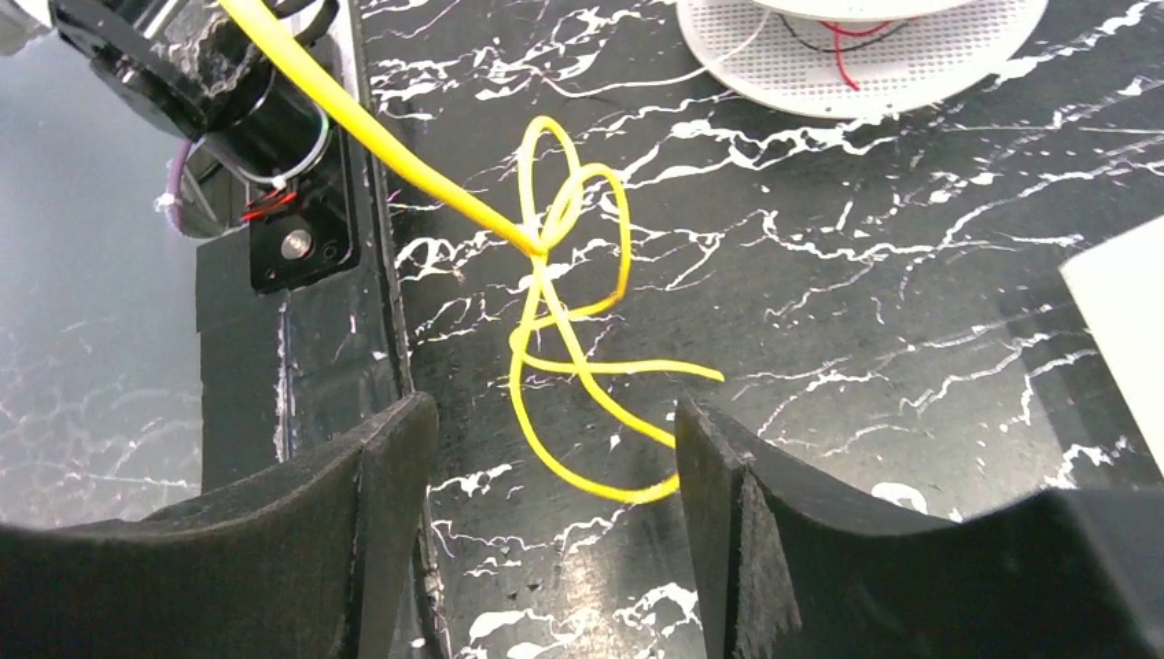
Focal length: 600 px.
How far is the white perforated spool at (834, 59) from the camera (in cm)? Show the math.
True size ≈ 15.6 cm
Edge pixels: (699, 59), (1006, 59)
Apparent size = 1006 - 699 = 307 px
Distance from the camera = focal length × true size / apparent size = 600 × 15.6 / 307 = 30.5 cm
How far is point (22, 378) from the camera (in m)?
0.385
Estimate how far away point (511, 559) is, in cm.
27.3
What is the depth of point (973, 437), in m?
0.248
